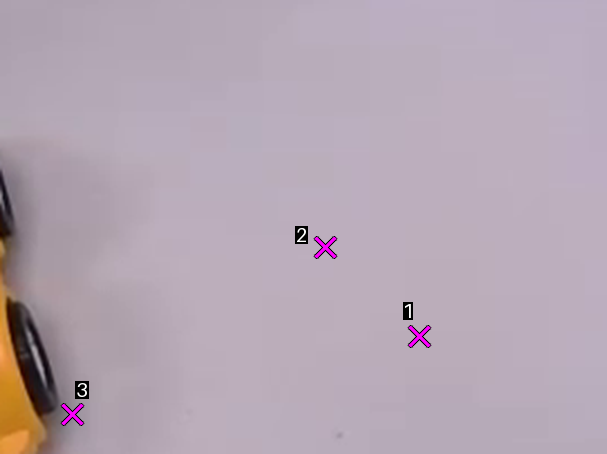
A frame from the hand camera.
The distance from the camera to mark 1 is 21.9 centimeters.
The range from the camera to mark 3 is 20.5 centimeters.
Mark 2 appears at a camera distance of 23.0 centimeters.
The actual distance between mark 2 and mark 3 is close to 7.6 centimeters.
